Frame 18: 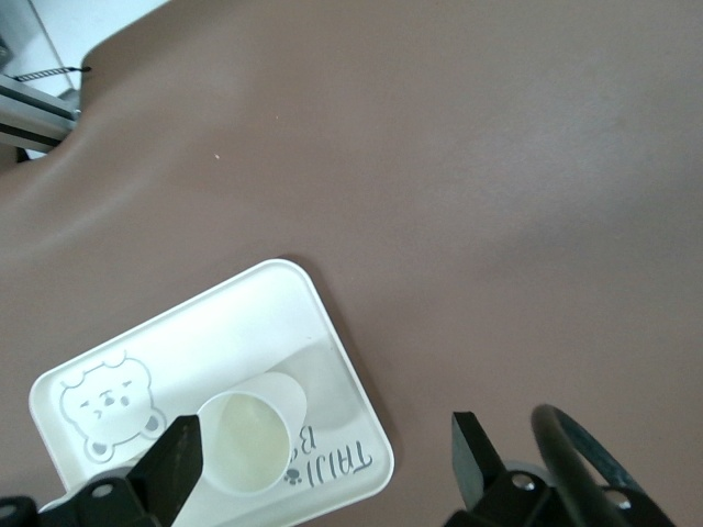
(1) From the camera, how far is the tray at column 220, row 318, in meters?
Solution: 0.385
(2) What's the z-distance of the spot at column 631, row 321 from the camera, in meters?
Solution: 0.337
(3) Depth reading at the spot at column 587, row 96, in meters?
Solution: 0.335
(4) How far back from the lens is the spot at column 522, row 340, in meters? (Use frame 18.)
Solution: 0.350
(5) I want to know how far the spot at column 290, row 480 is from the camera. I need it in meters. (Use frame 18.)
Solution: 0.385
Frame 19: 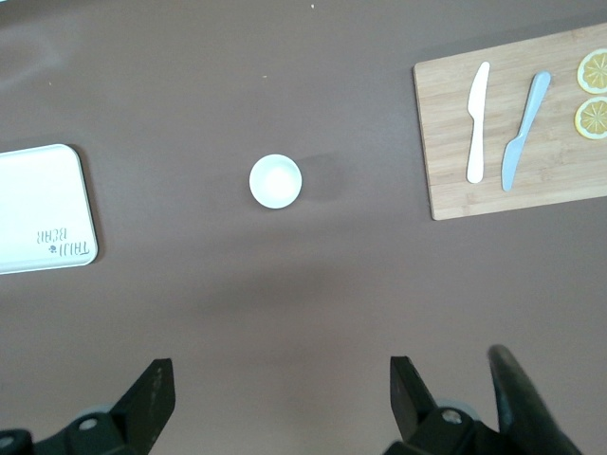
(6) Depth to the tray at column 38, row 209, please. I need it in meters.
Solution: 0.671
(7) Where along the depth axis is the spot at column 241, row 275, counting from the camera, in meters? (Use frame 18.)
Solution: 0.369
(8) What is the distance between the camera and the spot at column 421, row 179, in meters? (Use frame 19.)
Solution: 0.580
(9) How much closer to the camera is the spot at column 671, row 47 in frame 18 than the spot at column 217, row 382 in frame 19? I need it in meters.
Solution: 0.356
